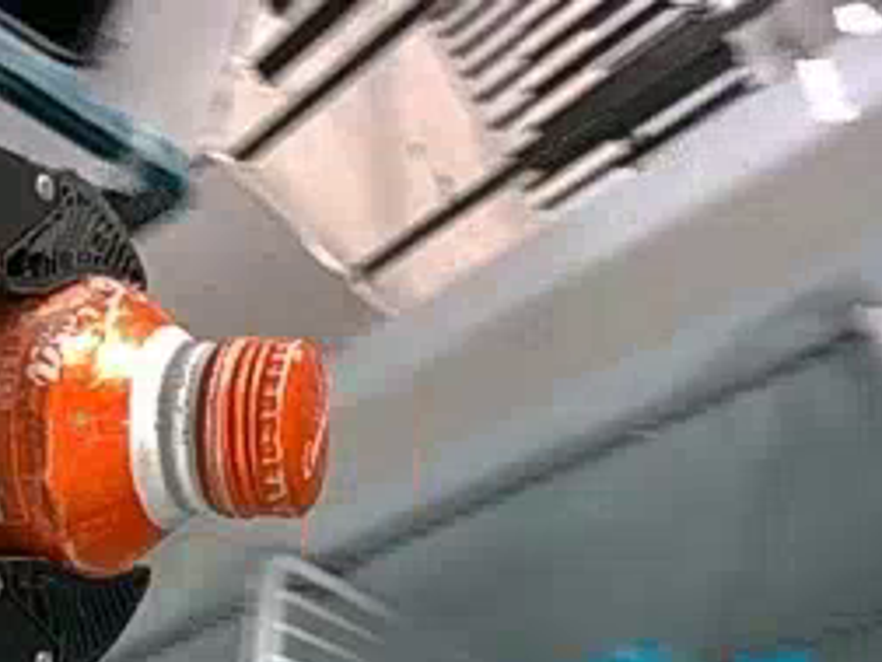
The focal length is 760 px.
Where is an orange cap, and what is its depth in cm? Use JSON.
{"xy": [264, 411], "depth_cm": 14.1}
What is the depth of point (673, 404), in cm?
32.8
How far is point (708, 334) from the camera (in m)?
0.297
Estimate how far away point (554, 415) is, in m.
0.333
